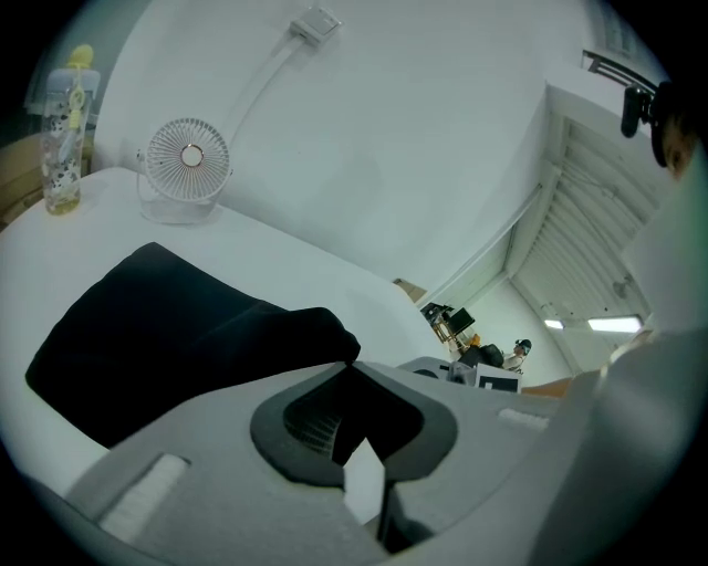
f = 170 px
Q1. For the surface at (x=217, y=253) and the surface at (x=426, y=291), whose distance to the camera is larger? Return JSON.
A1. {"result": "surface at (x=426, y=291)"}

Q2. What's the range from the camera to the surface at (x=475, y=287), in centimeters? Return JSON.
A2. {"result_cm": 321.2}

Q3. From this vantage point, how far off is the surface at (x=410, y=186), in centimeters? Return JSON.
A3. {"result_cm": 60.3}

